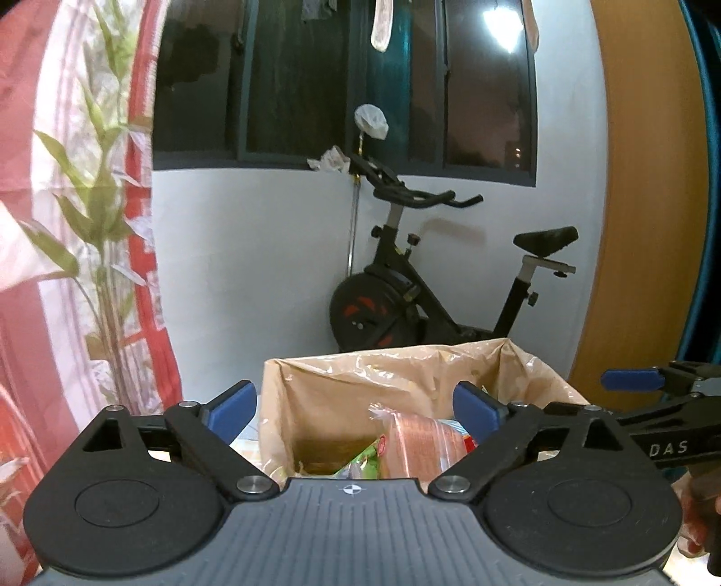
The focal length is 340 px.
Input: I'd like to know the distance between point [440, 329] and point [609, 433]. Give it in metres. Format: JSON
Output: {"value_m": 1.251}
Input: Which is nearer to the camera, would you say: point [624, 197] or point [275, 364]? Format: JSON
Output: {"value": "point [275, 364]"}
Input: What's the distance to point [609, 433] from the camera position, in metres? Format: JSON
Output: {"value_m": 0.067}
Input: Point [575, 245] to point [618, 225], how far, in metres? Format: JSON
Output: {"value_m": 0.582}
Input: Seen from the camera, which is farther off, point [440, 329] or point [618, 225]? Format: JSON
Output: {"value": "point [440, 329]"}
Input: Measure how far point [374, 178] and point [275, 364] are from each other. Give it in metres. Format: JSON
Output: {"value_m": 1.052}
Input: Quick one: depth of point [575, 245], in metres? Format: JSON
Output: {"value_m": 1.124}
